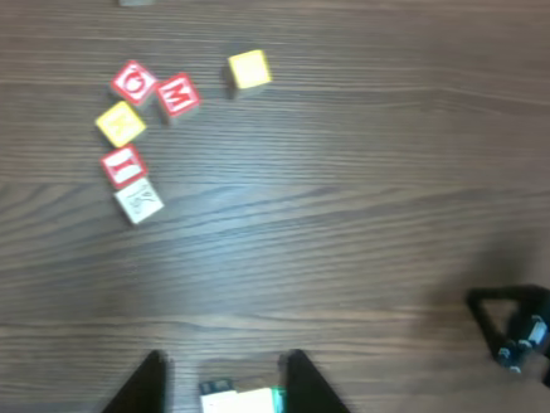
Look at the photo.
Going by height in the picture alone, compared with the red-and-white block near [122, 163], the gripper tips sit lower.
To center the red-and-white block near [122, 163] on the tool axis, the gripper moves 3.2 inches left and 1.2 inches down.
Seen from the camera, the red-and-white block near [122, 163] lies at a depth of 13.4 inches.
